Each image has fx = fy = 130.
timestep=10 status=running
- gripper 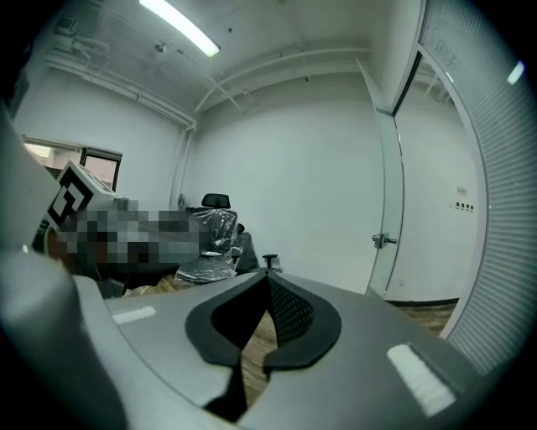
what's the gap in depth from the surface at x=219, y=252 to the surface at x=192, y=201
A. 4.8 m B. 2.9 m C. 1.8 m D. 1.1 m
D
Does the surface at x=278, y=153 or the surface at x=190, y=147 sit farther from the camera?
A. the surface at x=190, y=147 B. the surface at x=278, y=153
A
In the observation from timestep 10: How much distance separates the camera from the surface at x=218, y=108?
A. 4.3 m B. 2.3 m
B
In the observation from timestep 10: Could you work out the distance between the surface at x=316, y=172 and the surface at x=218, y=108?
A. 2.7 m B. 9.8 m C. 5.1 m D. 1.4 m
A
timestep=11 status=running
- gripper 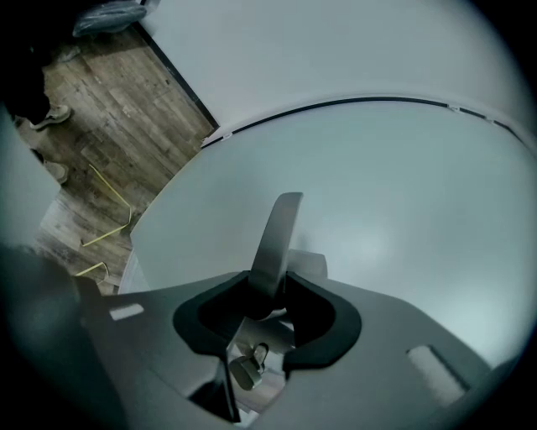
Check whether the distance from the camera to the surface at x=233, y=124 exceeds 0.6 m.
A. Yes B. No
A
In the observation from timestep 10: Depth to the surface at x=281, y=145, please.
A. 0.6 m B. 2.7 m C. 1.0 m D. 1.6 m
D
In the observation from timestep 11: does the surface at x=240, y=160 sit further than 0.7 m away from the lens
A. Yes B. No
B
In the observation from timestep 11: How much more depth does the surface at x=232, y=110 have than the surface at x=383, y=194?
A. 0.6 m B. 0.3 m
A
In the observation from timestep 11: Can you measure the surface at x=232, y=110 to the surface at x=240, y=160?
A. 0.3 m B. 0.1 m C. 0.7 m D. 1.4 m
C
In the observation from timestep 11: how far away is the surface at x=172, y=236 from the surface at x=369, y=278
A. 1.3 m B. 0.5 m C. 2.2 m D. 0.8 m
B
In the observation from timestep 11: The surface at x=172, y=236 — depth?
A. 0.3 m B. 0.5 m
A
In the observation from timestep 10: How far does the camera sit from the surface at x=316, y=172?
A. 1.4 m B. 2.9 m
A
